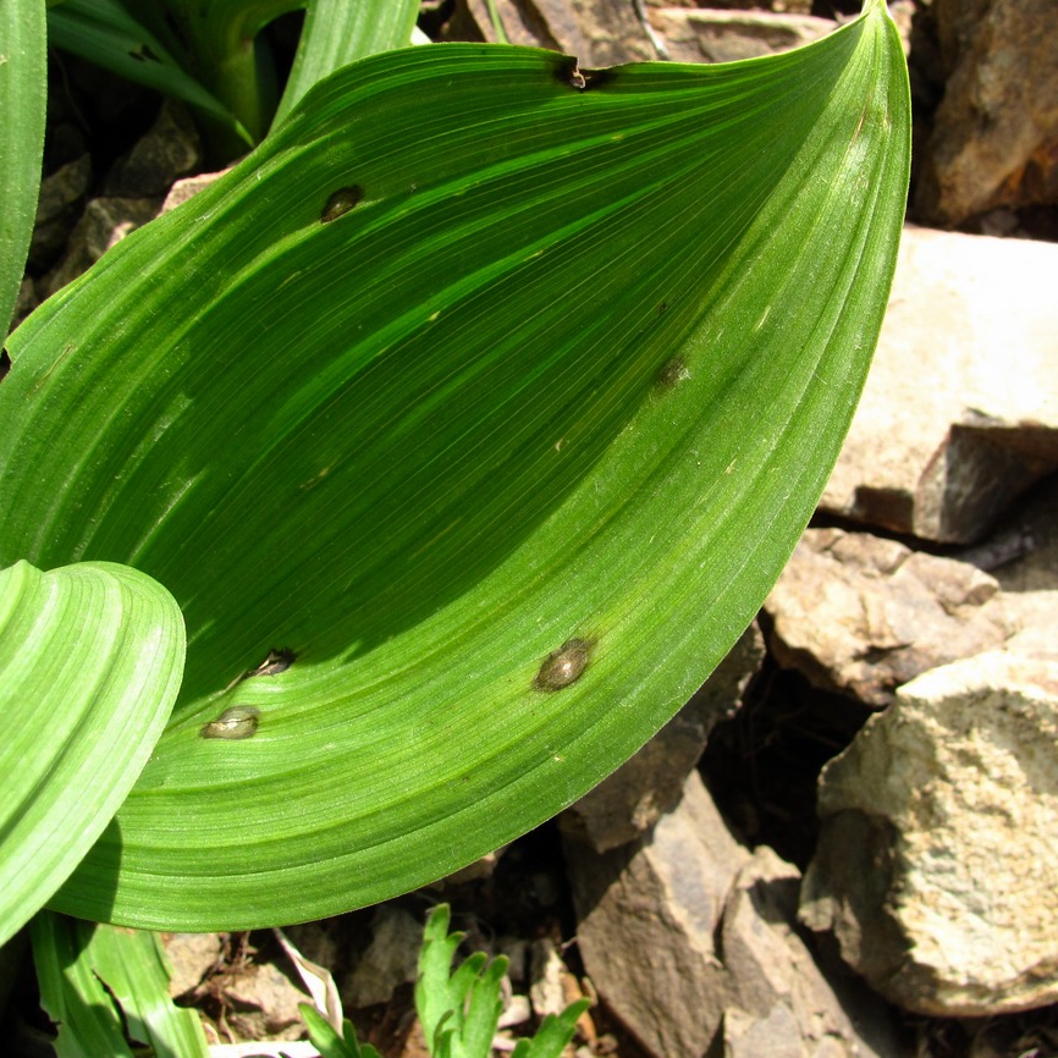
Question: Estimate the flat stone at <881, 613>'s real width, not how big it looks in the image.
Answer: 37 mm

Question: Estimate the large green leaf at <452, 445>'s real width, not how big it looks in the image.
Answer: 109 mm

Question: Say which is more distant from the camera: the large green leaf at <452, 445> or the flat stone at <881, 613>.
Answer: the flat stone

